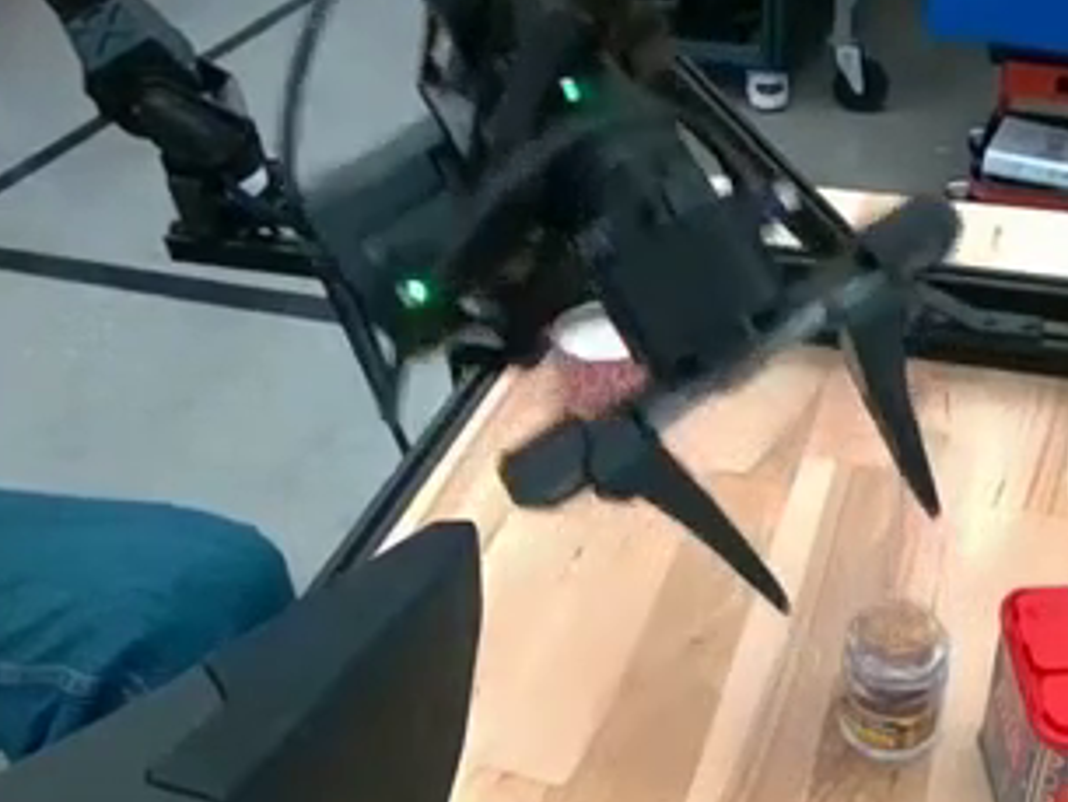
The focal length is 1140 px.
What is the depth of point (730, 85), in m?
2.725
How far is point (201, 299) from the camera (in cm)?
212.6
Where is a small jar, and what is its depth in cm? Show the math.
Position in the image: (898, 639)
Edge pixels: (845, 675), (942, 686)
Size in pixels = √((942 - 845)² + (686 - 675)²) = 98 px
Physical size ≈ 3.6 cm
Depth = focal length × physical size / size in pixels = 1140 × 3.6 / 98 = 41.9 cm
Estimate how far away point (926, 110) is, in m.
2.598
